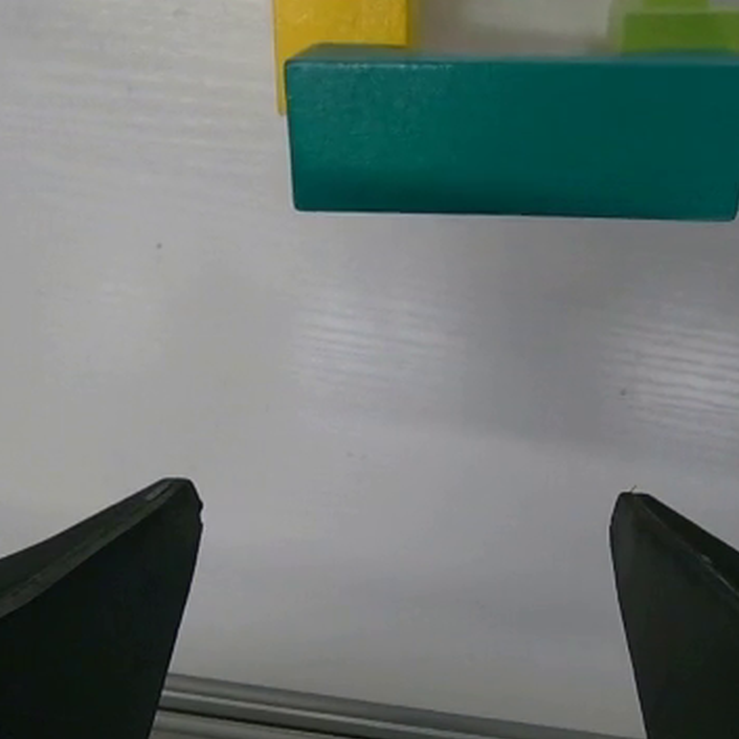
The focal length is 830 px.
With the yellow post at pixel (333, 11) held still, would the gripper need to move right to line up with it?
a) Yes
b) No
b) No
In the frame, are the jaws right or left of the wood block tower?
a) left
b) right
a) left
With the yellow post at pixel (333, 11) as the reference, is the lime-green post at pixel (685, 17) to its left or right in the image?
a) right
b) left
a) right
